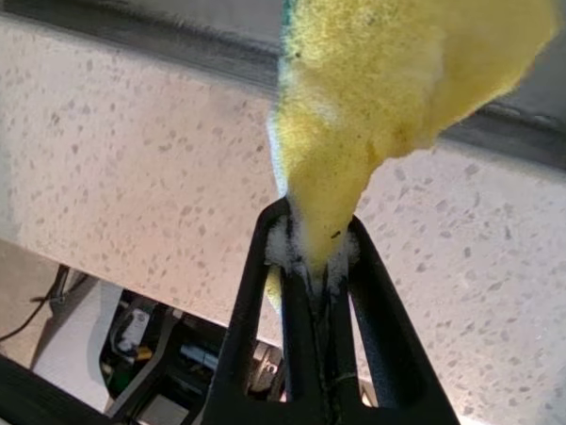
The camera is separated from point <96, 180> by 267 millimeters.
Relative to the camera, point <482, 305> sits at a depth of 233 millimeters.
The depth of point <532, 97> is 410 millimeters.
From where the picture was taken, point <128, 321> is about 1039 millimeters away.
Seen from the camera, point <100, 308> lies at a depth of 1051 millimeters.
